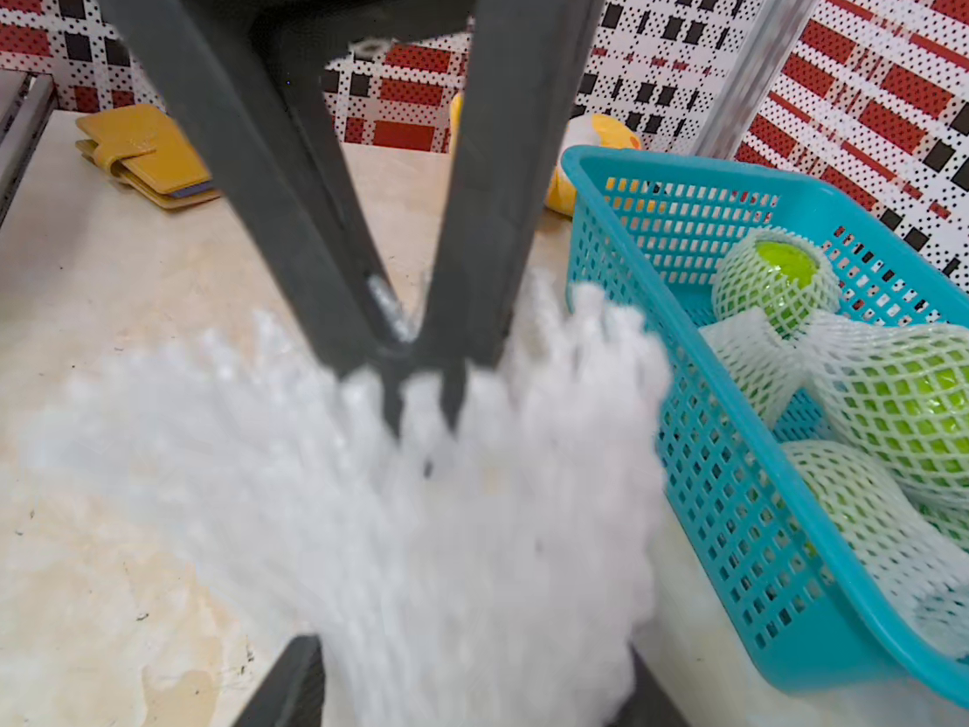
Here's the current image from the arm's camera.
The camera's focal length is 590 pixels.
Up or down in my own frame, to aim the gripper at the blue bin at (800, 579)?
down
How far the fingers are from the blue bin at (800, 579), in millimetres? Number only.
218
